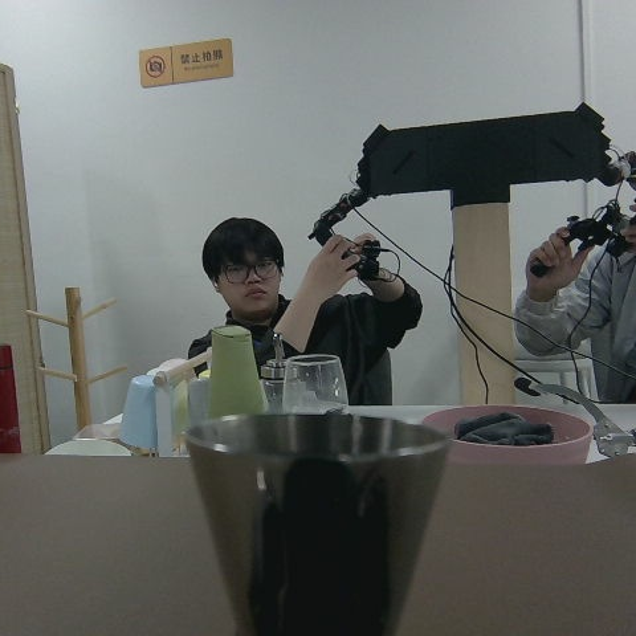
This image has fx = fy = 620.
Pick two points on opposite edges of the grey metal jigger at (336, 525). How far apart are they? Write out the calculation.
Real span ≈ 7.8 cm
Endpoints: (210, 525), (424, 525)
Span in the image = 424 - 210 = 214 px
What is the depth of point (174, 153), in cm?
256.4
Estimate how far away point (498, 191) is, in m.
1.120
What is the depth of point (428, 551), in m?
0.429
